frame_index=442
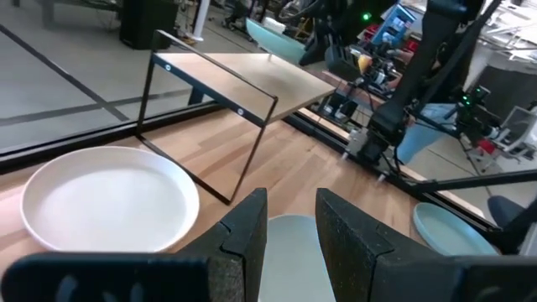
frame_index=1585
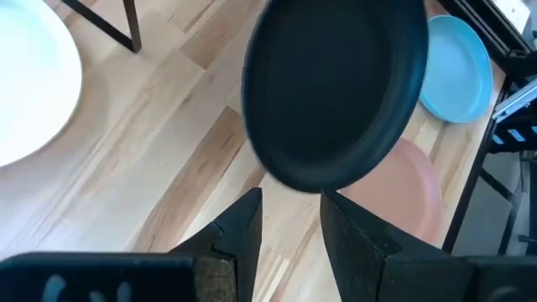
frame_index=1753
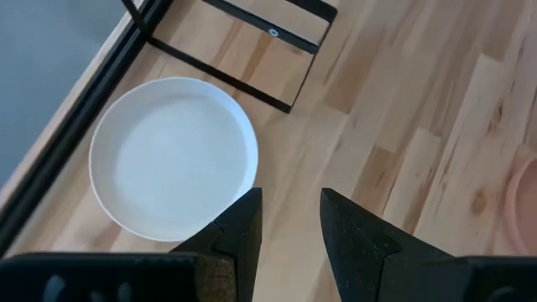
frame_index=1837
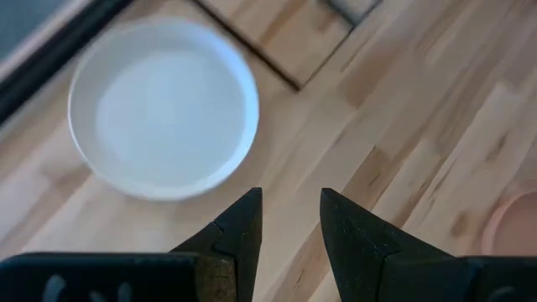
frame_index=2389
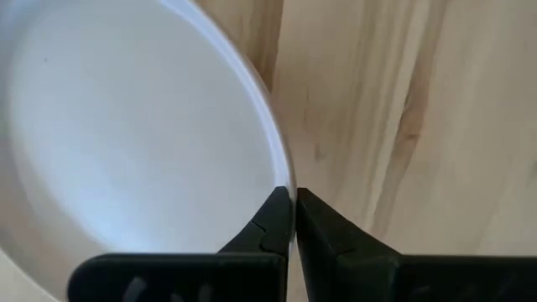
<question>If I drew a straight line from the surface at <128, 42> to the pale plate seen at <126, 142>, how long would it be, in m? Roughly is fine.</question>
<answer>Best guess: 0.05 m.</answer>
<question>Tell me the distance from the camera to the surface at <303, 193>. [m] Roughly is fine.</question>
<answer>I'd estimate 0.10 m.</answer>
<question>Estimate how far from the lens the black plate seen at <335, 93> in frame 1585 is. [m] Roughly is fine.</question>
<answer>Around 0.24 m.</answer>
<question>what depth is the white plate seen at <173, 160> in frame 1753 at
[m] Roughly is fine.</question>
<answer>It's about 0.33 m away.</answer>
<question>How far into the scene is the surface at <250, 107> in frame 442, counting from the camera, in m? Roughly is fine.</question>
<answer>Depth: 0.36 m.</answer>
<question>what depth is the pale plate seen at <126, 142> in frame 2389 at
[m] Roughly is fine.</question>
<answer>Somewhere near 0.15 m.</answer>
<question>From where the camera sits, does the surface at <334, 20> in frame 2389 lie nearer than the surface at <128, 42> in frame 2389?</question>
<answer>Nope.</answer>
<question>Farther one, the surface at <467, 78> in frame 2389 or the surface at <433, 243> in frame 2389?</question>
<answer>the surface at <433, 243> in frame 2389</answer>
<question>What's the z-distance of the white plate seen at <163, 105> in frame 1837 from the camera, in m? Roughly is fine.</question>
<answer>The depth is 0.30 m.</answer>
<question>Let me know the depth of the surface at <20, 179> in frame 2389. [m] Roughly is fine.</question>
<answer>Maybe 0.16 m.</answer>
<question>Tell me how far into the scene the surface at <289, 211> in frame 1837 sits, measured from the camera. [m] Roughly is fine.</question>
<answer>About 0.31 m from the camera.</answer>
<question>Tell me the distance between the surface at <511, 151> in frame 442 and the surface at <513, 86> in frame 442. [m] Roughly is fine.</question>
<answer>The distance is about 0.83 m.</answer>
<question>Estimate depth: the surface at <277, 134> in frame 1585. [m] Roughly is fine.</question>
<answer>It's roughly 0.23 m from the lens.</answer>
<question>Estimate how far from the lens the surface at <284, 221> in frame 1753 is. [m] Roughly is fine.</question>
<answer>The depth is 0.32 m.</answer>
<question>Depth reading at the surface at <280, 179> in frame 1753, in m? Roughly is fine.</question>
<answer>0.33 m or so.</answer>
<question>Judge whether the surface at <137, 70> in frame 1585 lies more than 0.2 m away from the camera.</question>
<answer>Yep.</answer>
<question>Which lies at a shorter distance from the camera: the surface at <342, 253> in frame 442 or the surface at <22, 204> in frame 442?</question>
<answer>Should be the surface at <342, 253> in frame 442.</answer>
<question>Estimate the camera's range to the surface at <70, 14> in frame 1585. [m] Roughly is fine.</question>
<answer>Estimated at 0.29 m.</answer>
